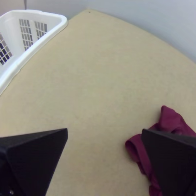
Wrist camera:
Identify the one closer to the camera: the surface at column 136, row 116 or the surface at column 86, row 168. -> Checking the surface at column 136, row 116 against the surface at column 86, row 168, the one with less depth is the surface at column 86, row 168.
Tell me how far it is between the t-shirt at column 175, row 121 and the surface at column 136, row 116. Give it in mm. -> Straight-line distance, the t-shirt at column 175, row 121 to the surface at column 136, row 116: 81 millimetres.
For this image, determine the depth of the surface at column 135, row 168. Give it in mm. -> From the viewpoint of this photo, the surface at column 135, row 168 is 191 millimetres away.
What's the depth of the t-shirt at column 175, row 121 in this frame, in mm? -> From the lens, the t-shirt at column 175, row 121 is about 211 millimetres away.
